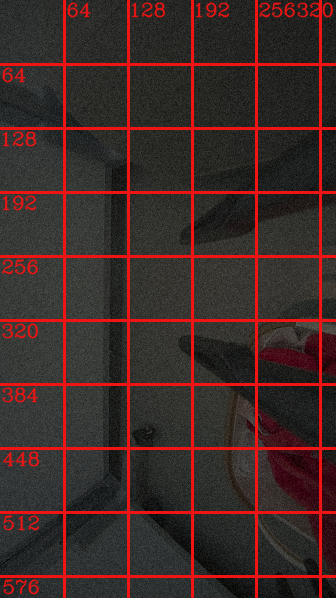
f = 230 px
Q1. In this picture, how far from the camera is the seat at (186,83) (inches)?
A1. 7.0 inches

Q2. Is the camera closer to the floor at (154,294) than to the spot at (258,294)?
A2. no

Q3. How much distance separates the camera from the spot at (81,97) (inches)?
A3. 8.9 inches

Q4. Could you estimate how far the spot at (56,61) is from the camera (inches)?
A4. 8.2 inches

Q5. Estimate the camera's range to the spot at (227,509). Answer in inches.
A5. 20.5 inches

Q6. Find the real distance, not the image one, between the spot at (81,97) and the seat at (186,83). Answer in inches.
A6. 4.7 inches

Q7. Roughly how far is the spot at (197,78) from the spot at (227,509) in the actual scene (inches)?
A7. 29.8 inches

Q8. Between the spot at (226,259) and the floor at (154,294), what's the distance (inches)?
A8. 8.5 inches

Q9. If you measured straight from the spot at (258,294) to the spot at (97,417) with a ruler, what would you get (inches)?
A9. 22.1 inches

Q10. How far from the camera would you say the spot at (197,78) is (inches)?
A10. 6.8 inches

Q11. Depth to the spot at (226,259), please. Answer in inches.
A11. 18.0 inches

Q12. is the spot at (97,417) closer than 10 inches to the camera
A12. no

